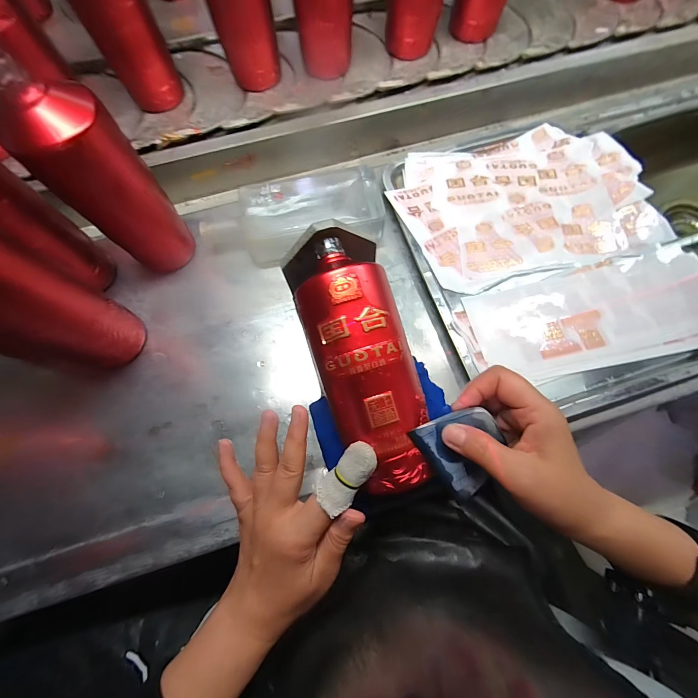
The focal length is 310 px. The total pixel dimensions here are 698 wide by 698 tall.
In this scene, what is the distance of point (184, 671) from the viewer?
22.4 centimetres

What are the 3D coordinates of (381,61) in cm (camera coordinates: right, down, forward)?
(5.1, -44.6, 48.3)

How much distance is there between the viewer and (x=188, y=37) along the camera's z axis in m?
0.51

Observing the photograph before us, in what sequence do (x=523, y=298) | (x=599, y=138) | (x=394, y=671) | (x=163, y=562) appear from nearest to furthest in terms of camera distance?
1. (x=394, y=671)
2. (x=163, y=562)
3. (x=523, y=298)
4. (x=599, y=138)

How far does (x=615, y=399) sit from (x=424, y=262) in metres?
0.25

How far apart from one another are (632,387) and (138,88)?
0.73 m

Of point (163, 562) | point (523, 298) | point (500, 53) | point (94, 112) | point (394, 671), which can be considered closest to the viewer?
point (394, 671)

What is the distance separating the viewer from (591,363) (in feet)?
1.16

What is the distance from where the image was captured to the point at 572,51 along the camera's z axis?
483 millimetres

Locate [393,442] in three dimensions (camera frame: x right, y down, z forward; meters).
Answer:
(0.033, 0.070, 0.234)

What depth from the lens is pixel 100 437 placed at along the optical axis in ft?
1.14

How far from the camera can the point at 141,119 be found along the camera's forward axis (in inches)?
18.12

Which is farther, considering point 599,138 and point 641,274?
point 599,138

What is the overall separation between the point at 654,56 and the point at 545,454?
0.66m

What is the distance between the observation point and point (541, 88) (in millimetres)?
477

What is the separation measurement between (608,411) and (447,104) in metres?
0.47

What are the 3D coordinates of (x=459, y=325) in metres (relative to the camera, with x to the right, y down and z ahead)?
(0.127, -0.027, 0.358)

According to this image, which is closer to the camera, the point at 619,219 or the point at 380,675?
the point at 380,675

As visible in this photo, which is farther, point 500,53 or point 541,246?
point 500,53

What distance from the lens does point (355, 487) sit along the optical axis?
23.1 centimetres

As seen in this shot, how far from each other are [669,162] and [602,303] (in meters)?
0.57

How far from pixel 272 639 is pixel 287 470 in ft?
0.40

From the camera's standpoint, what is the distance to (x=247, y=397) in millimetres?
356
